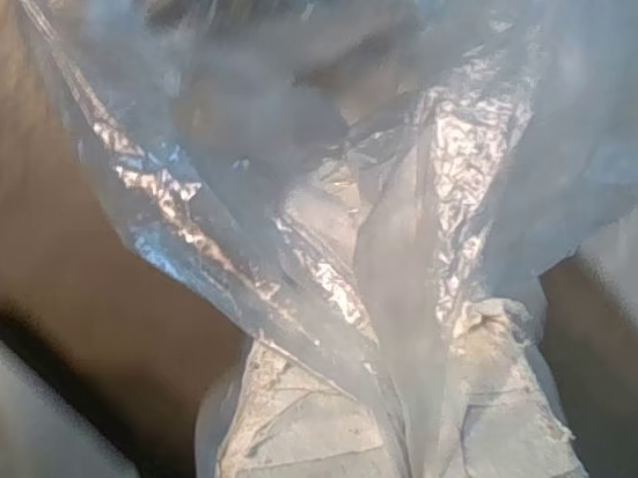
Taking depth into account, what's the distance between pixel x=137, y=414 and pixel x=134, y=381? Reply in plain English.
The estimated distance from pixel x=134, y=381 to pixel x=137, y=414 is 32 mm.

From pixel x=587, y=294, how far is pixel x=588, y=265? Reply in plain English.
The real-world distance between pixel x=587, y=294 and pixel x=588, y=265 is approximately 34 mm.

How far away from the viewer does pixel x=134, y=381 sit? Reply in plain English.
The camera sees pixel x=134, y=381 at a depth of 702 mm.

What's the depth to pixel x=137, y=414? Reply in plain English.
The depth of pixel x=137, y=414 is 701 mm.

